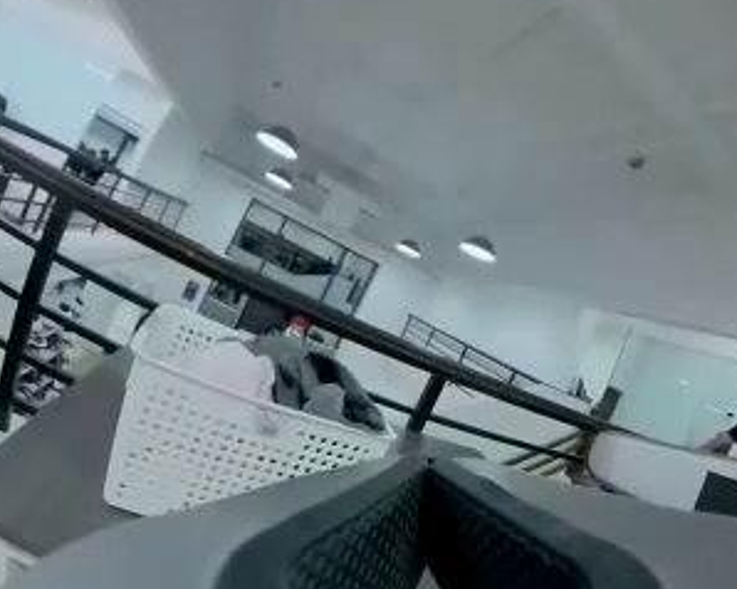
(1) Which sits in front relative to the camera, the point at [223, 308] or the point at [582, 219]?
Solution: point at [582, 219]
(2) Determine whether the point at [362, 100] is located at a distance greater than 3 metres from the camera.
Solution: yes
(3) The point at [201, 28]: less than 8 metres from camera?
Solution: yes
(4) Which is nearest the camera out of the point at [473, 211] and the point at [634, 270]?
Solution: point at [634, 270]
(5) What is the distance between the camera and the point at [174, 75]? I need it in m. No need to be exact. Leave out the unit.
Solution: 3.8
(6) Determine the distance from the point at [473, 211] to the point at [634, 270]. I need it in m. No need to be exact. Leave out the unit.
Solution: 2.8
